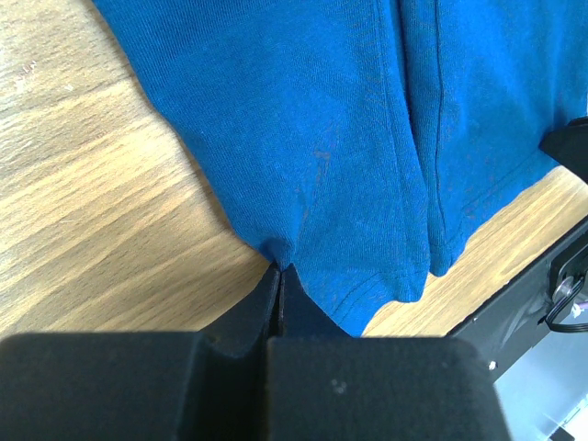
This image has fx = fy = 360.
With a forward move of 6.8 centimeters, do the fingertips end up short of where they'd be level with the navy cloth at column 300, row 103?
Answer:
no
Is the direct distance between the blue cloth at column 280, row 92 and the gripper's fingertips at most 3 centimeters?
Answer:
no
